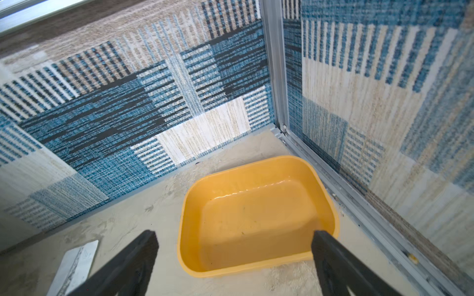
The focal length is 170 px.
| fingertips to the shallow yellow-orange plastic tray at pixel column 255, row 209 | 10.5 in |
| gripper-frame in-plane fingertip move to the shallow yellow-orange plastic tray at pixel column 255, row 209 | 1.7 in to the right; 6.9 in down |
